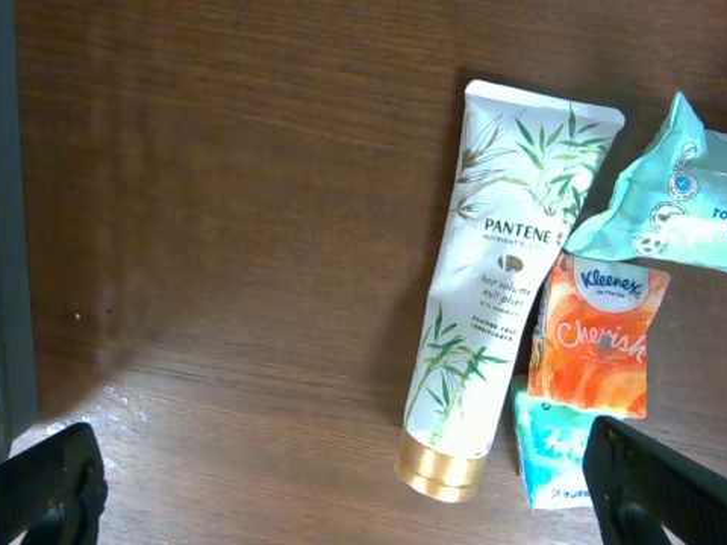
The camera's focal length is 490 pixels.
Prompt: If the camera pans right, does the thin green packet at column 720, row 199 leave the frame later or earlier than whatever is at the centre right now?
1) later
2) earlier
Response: 1) later

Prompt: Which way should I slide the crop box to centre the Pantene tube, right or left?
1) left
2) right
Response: 2) right

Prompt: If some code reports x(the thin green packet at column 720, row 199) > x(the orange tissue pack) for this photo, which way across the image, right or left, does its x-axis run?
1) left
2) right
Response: 2) right

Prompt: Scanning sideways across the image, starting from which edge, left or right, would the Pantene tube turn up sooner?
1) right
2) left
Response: 1) right

